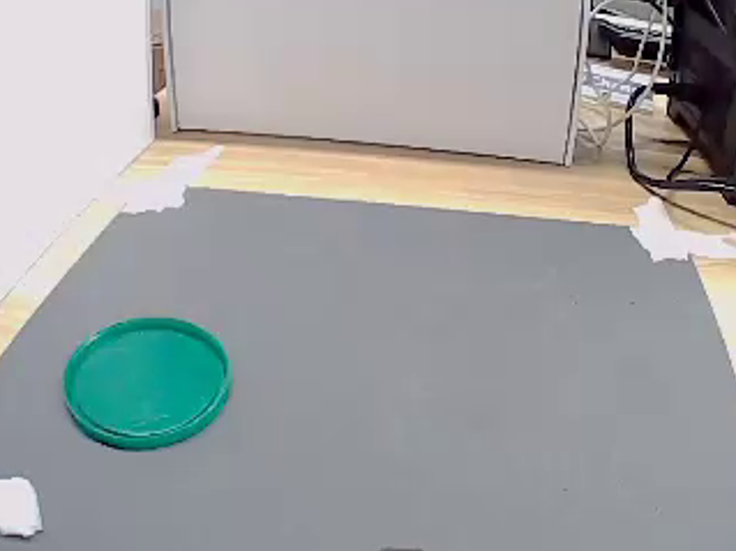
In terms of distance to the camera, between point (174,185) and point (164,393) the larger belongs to point (174,185).
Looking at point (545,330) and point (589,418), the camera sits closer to point (589,418).
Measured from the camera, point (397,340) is 32.4 centimeters away.
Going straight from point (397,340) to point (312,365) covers 4.5 centimeters.
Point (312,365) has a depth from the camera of 30.9 centimeters.
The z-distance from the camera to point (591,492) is 23.8 centimeters.
